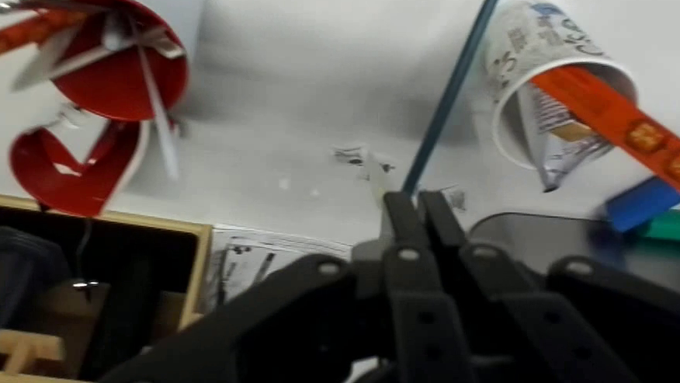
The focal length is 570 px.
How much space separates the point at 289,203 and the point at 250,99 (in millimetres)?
127

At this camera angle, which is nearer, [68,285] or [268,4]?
[268,4]

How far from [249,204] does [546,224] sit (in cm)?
29.6

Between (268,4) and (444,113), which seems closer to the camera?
(444,113)

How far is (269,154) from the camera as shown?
521mm

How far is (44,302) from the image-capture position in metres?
0.582

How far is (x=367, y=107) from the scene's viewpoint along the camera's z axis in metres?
0.486

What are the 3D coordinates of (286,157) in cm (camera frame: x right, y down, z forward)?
(-5.0, -3.2, 52.4)

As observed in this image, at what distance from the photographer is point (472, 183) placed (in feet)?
1.808

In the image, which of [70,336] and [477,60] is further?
[70,336]

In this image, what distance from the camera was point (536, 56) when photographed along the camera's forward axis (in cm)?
35.1

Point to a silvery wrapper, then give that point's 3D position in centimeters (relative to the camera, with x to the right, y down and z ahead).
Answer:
(560, 137), at (14.0, -3.5, 37.2)

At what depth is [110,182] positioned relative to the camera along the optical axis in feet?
1.427

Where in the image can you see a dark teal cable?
[465, 63]

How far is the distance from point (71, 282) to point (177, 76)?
0.342 m

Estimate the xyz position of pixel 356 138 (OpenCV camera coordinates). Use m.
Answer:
(0.014, -0.047, 0.509)

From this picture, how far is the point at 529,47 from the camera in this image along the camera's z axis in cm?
36.4

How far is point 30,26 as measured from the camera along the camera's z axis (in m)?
0.309
